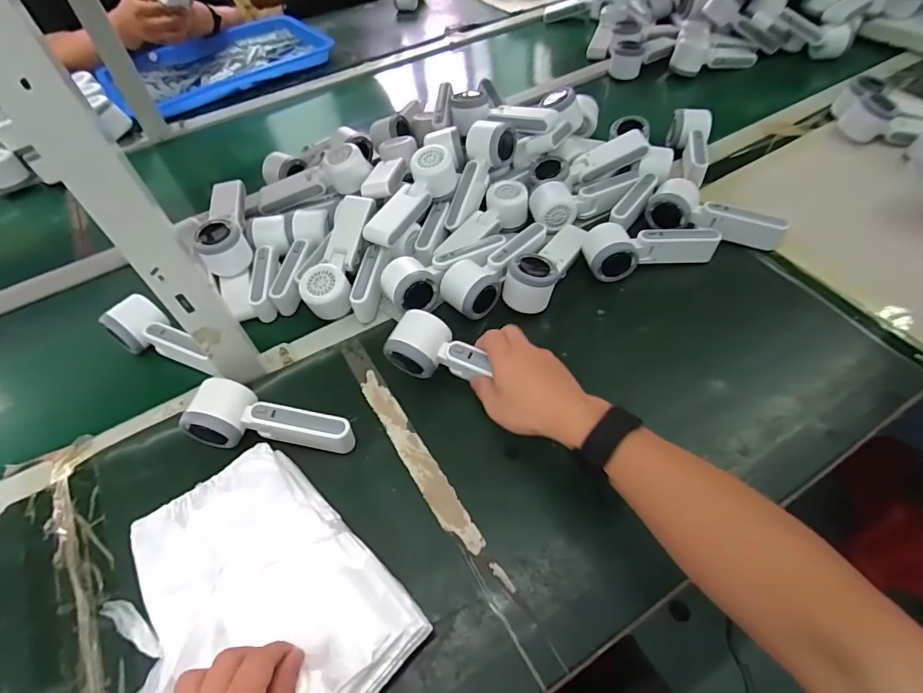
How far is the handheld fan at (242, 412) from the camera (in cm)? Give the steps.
Edge pixels: (193, 396), (352, 450)
Real size ≈ 17.0 cm
Size in the image = √((352 - 193)² + (450 - 396)²) = 168 px
Focal length ≈ 480 px
Distance from the camera = focal length · real size / size in the image = 480 · 17.0 / 168 = 48.6 cm
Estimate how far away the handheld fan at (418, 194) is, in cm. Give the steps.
Edge pixels: (448, 149), (382, 247)
Real size ≈ 15.6 cm
Size in the image = √((448 - 382)² + (247 - 149)²) = 118 px
Distance from the camera = focal length · real size / size in the image = 480 · 15.6 / 118 = 63.5 cm
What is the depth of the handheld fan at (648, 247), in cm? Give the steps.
Edge pixels: (585, 261), (719, 232)
Real size ≈ 17.5 cm
Size in the image = √((719 - 585)² + (261 - 232)²) = 137 px
Distance from the camera = focal length · real size / size in the image = 480 · 17.5 / 137 = 61.3 cm
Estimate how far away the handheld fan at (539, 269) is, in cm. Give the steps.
Edge pixels: (570, 224), (517, 312)
Real size ≈ 13.1 cm
Size in the image = √((570 - 517)² + (312 - 224)²) = 103 px
Distance from the camera = focal length · real size / size in the image = 480 · 13.1 / 103 = 61.0 cm
